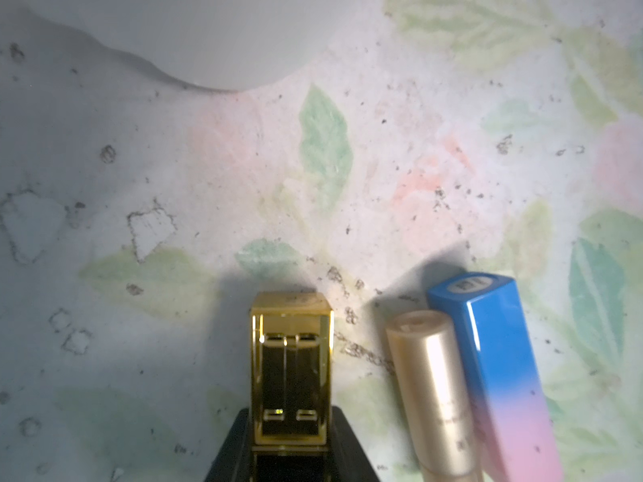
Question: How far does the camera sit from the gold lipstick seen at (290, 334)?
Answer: Its depth is about 73 mm.

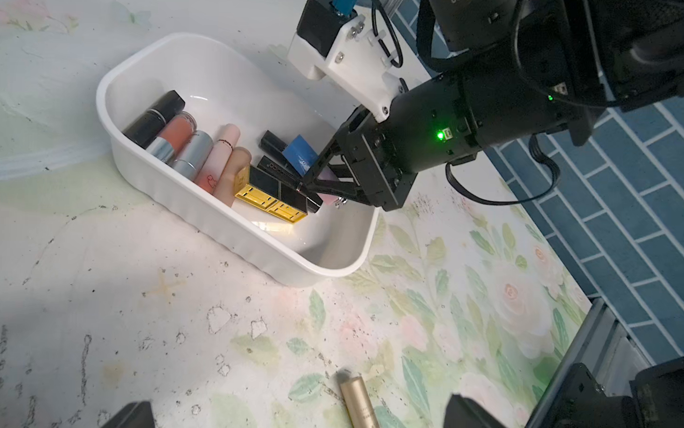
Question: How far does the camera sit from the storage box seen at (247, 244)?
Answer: Its depth is about 251 mm.

